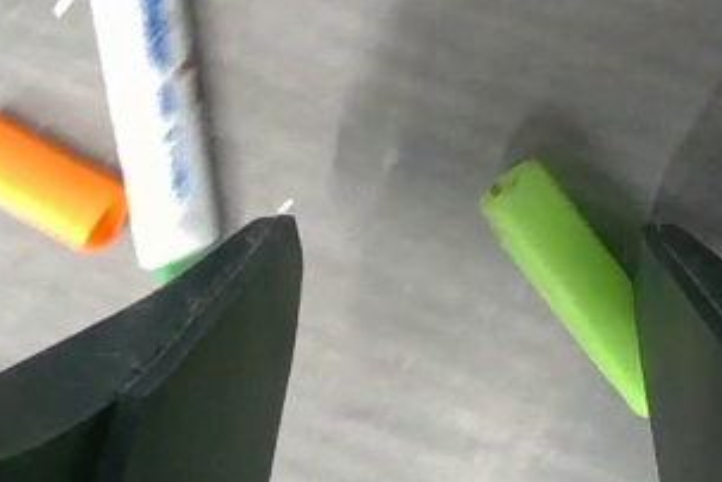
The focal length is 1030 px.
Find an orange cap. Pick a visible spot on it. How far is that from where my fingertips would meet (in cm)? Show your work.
Where the fingertips would meet: at (459, 248), depth ≈ 14.9 cm
Orange cap: at (36, 182), depth ≈ 17.7 cm
Ahead = object depth − fingertip depth = 17.7 − 14.9 = 2.8 cm
Right of the fingertips ≈ -7.4 cm
Down from the fingertips ≈ -0.8 cm
Straight-line distance = √(ahead² + right² + down²) = √(2.8² + (-7.4)² + (-0.8)²) = 8.0 cm
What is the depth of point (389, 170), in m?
0.162
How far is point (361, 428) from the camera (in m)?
0.188
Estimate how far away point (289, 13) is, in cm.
15.6
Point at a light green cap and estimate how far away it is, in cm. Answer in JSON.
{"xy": [568, 266], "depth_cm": 15.0}
